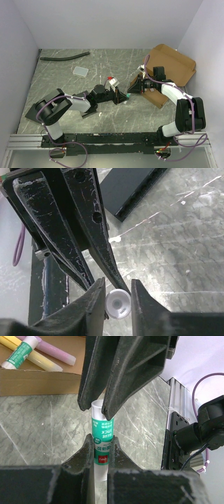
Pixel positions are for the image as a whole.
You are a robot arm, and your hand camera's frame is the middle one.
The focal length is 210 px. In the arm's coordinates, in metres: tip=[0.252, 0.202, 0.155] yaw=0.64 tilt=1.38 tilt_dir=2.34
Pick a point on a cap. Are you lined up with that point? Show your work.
Cap: at (118, 303)
Where the gripper would land if lowered vertically: (119, 284)
Gap right in the image ≈ -0.002 m
Gap up in the image ≈ -0.013 m
Image right, in the arm's axes = (cos(yaw), sin(yaw)) = (cos(0.64), sin(0.64)) = (0.802, 0.597)
Image up, in the arm's axes = (-sin(yaw), cos(yaw)) = (-0.597, 0.802)
Move = gap right × image right + gap up × image up = -0.002 × (0.802, 0.597) + (-0.013) × (-0.597, 0.802) = (0.006, -0.012) m
Goal = tip + move = (0.252, 0.202) + (0.006, -0.012) = (0.258, 0.190) m
Length of the move = √(0.006² + (-0.012)²) = 0.013 m
Lined up (within 0.02 m)? 0.013 < 0.02, so yes
